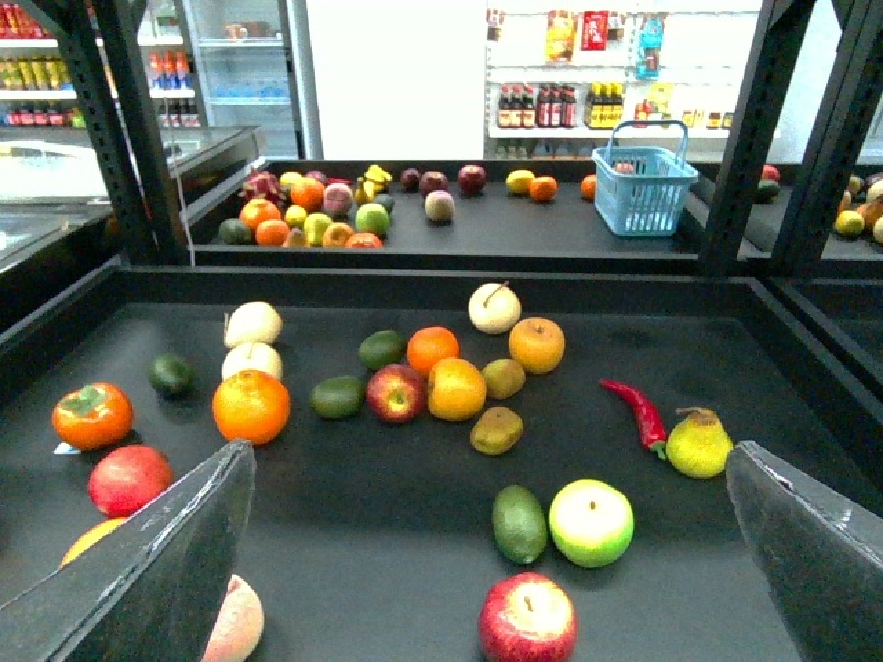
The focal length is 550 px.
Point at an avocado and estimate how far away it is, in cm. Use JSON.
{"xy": [519, 523], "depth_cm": 56.1}
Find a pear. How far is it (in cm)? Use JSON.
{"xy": [700, 444], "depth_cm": 64.2}
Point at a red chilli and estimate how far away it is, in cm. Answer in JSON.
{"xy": [635, 408], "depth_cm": 76.1}
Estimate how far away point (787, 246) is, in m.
1.02
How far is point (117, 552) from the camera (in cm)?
7.1
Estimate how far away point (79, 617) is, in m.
0.06
